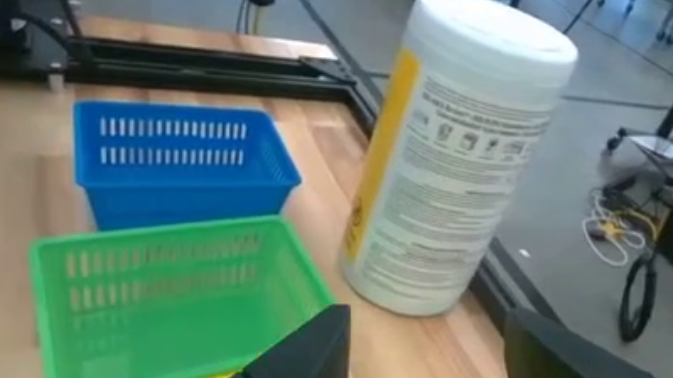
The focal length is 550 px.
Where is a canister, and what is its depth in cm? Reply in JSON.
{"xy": [457, 154], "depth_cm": 33.3}
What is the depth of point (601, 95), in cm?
391.2
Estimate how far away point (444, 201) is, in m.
0.354
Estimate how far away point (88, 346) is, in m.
0.318
